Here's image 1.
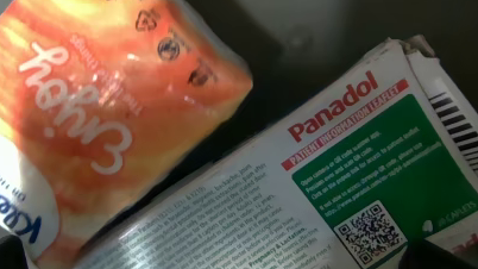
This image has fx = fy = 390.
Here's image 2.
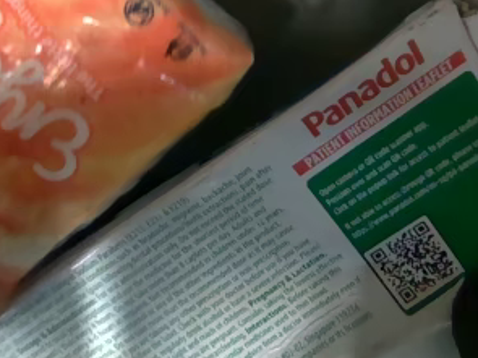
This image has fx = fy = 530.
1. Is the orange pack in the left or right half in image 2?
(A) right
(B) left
(B) left
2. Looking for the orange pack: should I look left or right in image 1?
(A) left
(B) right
(A) left
